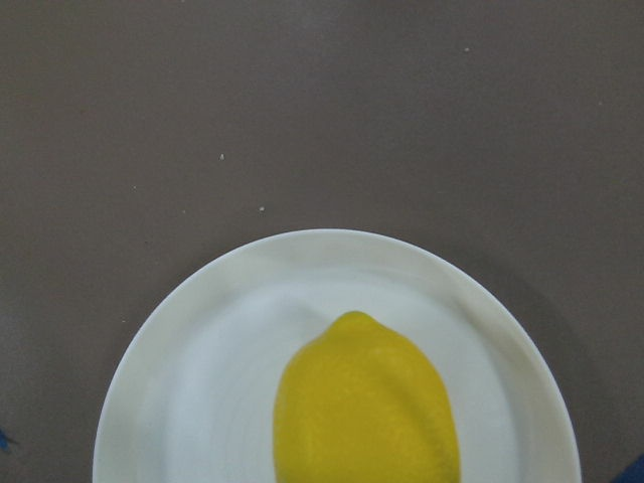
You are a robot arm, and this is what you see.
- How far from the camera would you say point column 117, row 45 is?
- 23.8 cm
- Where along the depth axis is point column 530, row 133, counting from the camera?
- 21.1 cm
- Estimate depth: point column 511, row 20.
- 22.1 cm
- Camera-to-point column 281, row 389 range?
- 19.6 cm
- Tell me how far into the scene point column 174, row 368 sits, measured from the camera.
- 19.8 cm
